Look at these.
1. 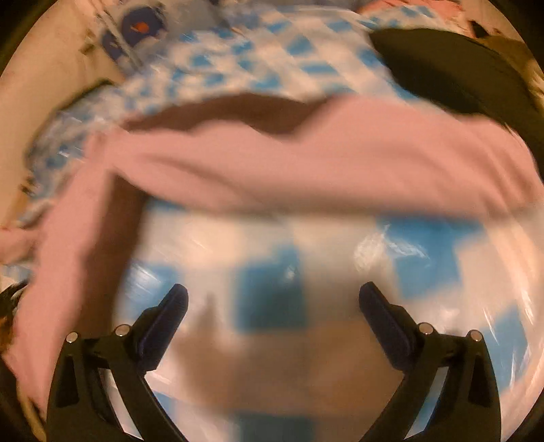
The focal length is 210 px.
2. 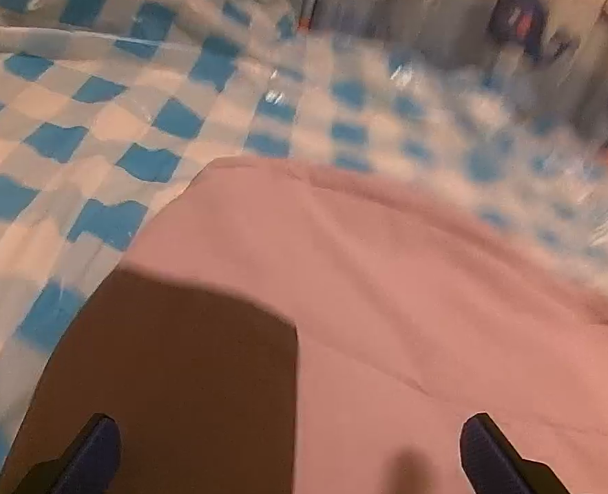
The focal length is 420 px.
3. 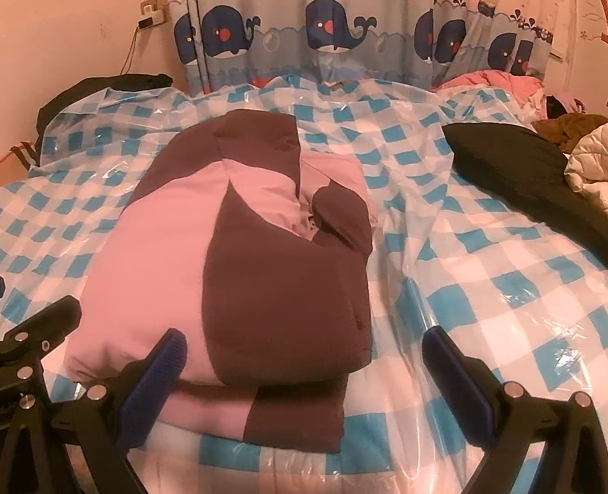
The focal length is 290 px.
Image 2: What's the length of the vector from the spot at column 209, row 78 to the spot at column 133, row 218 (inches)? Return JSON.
{"value_in": 12.6}
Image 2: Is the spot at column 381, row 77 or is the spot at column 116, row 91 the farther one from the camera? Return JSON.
{"value": "spot at column 381, row 77"}
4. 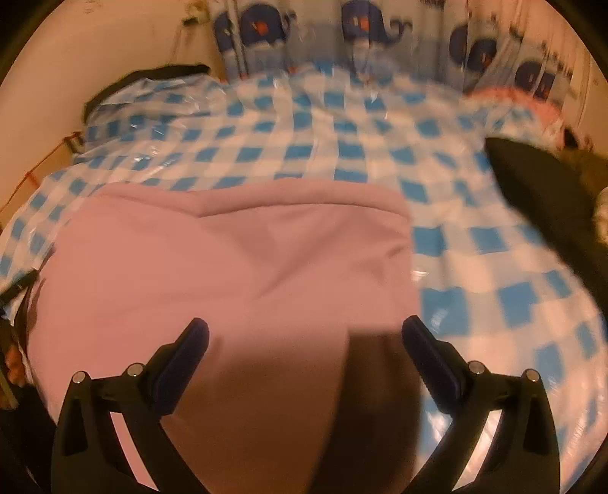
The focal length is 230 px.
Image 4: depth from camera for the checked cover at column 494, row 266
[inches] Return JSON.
{"value_in": 9.3}
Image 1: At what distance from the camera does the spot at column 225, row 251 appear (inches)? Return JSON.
{"value_in": 6.3}
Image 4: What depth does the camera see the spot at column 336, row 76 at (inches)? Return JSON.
{"value_in": 19.9}
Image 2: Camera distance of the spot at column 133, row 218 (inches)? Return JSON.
{"value_in": 12.5}
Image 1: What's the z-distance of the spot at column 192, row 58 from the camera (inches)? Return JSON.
{"value_in": 14.4}
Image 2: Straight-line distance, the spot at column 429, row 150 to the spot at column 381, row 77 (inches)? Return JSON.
{"value_in": 6.3}
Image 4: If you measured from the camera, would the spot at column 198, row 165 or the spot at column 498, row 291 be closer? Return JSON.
{"value": "spot at column 498, row 291"}
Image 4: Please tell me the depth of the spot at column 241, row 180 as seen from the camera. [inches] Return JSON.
{"value_in": 16.2}
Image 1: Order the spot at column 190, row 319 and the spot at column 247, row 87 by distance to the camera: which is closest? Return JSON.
{"value": "spot at column 190, row 319"}
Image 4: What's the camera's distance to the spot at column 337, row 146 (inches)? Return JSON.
{"value_in": 17.7}
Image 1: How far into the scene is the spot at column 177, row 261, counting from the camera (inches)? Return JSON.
{"value_in": 6.5}
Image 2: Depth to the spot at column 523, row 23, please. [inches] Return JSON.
{"value_in": 33.6}
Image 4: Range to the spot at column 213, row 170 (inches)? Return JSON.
{"value_in": 17.6}
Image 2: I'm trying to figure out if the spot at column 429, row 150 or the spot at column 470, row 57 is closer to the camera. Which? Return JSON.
{"value": "spot at column 429, row 150"}
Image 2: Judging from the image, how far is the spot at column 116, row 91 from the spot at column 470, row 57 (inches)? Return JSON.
{"value_in": 34.7}
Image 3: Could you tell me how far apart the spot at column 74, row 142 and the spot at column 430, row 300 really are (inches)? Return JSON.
{"value_in": 39.8}
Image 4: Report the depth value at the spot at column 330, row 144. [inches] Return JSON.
{"value_in": 17.9}
